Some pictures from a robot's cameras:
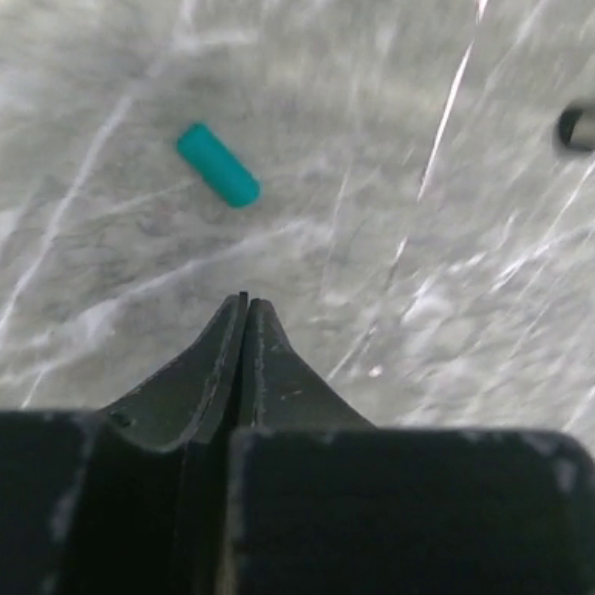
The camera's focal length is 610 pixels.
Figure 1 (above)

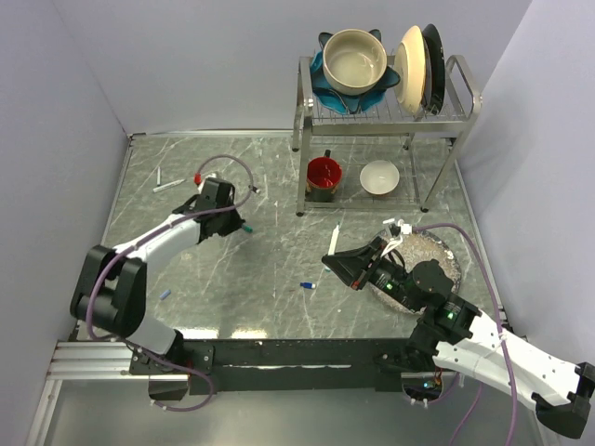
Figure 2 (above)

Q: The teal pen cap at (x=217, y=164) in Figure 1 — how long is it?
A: It comes to about 3.1 centimetres.
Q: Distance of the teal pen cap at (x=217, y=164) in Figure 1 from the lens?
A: Looks like 19.4 centimetres.
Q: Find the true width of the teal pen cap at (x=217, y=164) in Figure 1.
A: Somewhere near 1.3 centimetres.
